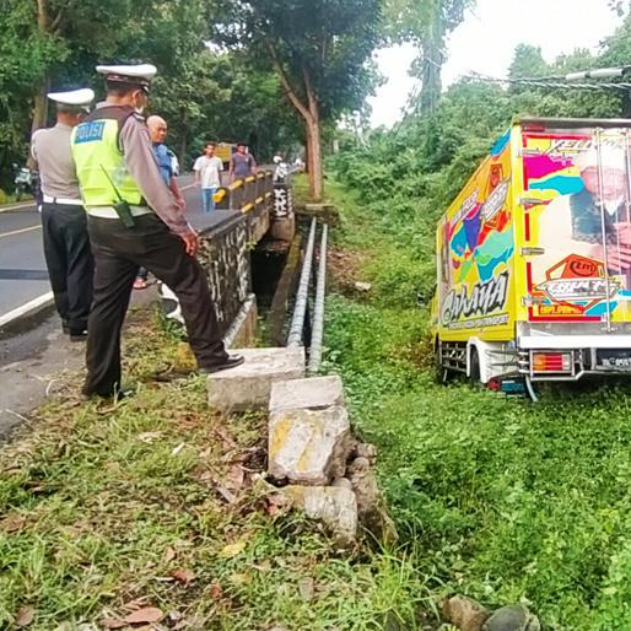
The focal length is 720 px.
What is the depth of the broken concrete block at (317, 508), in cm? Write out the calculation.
Edge pixels: (285, 486), (355, 541)
Real size: about 41.8 cm
Apparent size = sqrt((355 - 285)^2 + (541 - 486)^2) = 89 px
Distance = focal length * real size / apparent size = 720 * 41.8 / 89 = 338.2 cm
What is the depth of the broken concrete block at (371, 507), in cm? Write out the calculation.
Edge pixels: (356, 471), (385, 545)
Real size: about 41.4 cm
Apparent size = sqrt((385 - 356)^2 + (545 - 471)^2) = 79 px
Distance = focal length * real size / apparent size = 720 * 41.4 / 79 = 377.3 cm
